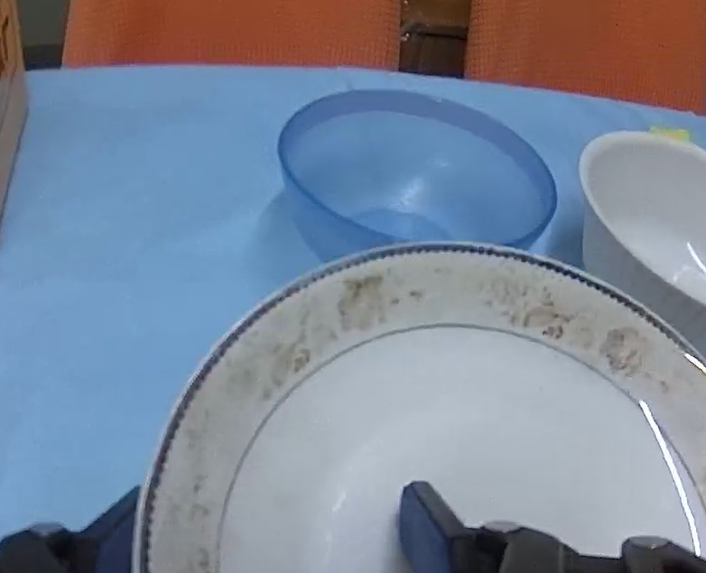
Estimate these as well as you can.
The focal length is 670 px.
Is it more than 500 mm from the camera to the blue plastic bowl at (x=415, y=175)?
no
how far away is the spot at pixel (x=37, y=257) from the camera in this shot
231 mm
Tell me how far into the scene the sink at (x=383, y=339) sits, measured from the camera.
I can't tell, because I don't see any sink.
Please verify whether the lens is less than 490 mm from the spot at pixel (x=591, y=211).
yes
